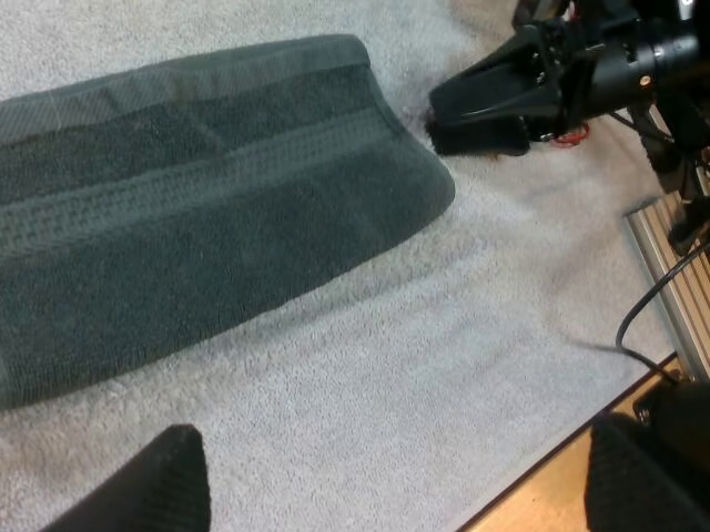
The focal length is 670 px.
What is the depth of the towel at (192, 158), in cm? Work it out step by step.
Actual span: about 14.9 cm
Opposite edges: (168, 61), (234, 326)
Span in the image = sqrt((234 - 168)^2 + (326 - 61)^2) = 273 px
Distance from the camera = focal length * actual span / span in the image = 670 * 14.9 / 273 = 36.6 cm
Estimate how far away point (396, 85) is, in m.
0.466
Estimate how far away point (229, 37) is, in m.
0.397
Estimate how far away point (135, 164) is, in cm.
34.5
